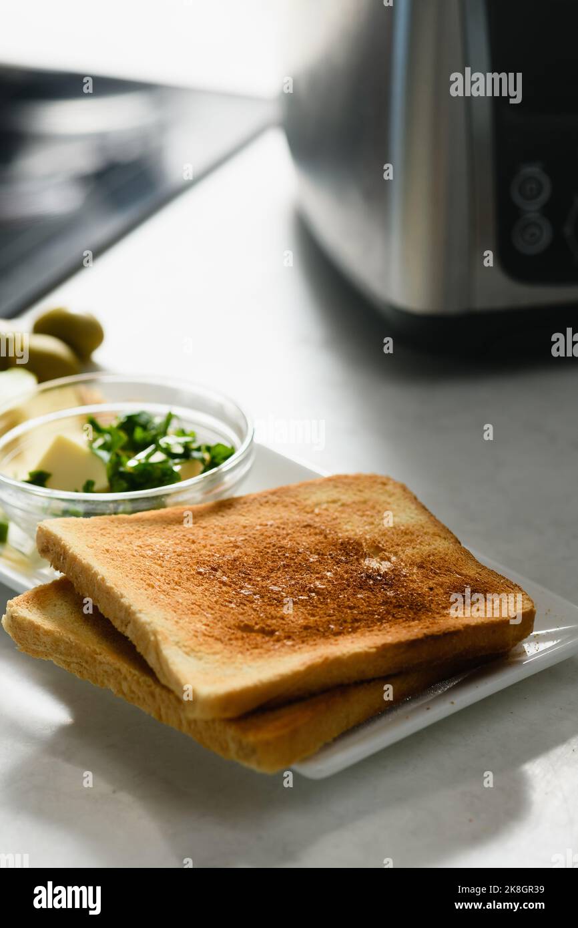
- front-most of the cheese piece seen at (73, 465), the toasted bread slice seen at (285, 589): The toasted bread slice.
- distance the spot at pixel (1, 142) to the green olive seen at (47, 357): 17.9 centimetres.
- the green olive seen at (47, 357) distance to camera: 55.7 centimetres.
- the spot at pixel (62, 322) camera distance: 57.8 centimetres.
